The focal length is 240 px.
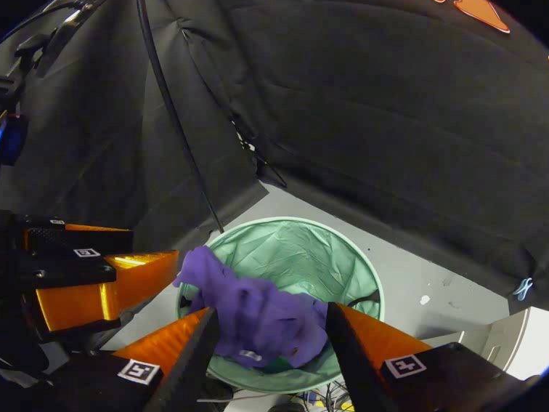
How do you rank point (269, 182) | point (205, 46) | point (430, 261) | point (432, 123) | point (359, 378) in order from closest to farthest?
point (359, 378) → point (432, 123) → point (205, 46) → point (430, 261) → point (269, 182)

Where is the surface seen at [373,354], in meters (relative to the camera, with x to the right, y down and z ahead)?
(0.050, 0.082, 0.085)

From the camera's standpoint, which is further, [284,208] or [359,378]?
[284,208]

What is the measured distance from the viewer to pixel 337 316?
139 millimetres

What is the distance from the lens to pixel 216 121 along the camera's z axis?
0.907 m

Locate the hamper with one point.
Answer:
(301,252)

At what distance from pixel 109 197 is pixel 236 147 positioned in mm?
613

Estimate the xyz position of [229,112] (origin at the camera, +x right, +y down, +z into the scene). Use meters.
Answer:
(-0.192, -0.460, 0.916)

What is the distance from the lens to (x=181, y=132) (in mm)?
535

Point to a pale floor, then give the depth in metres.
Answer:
[438, 288], 0.782 metres

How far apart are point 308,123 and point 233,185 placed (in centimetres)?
51.7

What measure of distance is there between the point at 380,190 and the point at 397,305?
0.538 metres

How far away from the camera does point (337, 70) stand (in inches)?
21.11

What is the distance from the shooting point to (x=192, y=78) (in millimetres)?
739

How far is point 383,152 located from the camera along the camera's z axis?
2.229 feet

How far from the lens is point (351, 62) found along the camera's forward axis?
48.7 cm

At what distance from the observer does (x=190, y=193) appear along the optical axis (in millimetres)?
1015

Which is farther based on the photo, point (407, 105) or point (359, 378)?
point (407, 105)

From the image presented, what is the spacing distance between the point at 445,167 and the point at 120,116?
111.7cm
